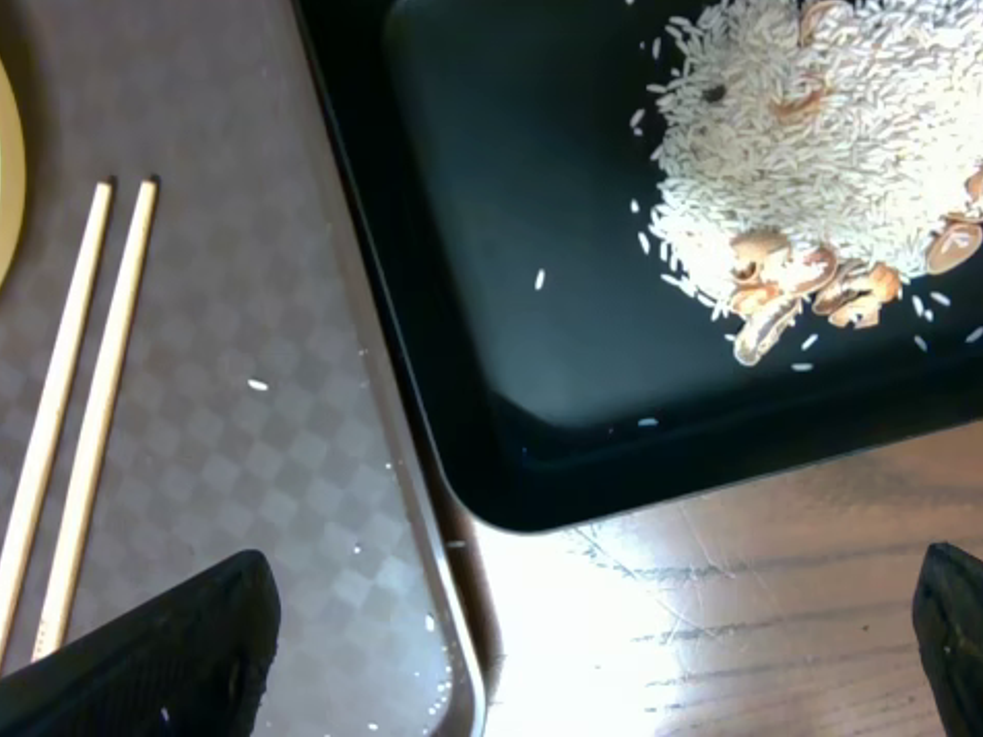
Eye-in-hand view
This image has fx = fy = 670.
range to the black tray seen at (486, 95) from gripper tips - 0.18 metres
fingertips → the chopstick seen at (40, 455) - 0.25 metres
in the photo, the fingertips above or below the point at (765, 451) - below
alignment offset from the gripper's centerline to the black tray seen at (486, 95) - 0.03 metres to the left, 0.06 metres up
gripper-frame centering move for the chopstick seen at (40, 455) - 0.20 metres to the left, 0.06 metres down
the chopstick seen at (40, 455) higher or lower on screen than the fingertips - higher
